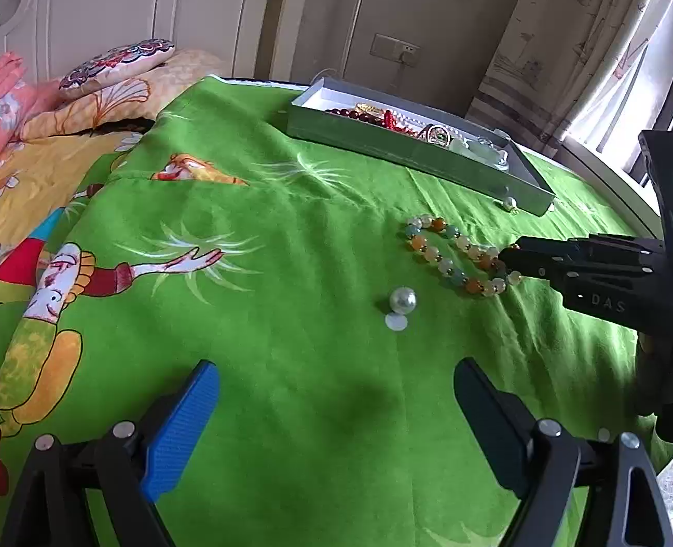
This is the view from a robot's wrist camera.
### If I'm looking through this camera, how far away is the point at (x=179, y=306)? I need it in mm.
137 mm

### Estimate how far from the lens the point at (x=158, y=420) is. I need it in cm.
7.3 cm

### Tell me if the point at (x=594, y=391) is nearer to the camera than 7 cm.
no

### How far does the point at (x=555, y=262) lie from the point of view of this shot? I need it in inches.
6.5 in

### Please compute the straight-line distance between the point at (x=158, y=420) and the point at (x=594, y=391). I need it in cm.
23.6 cm

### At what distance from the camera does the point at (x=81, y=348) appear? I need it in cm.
10.8 cm

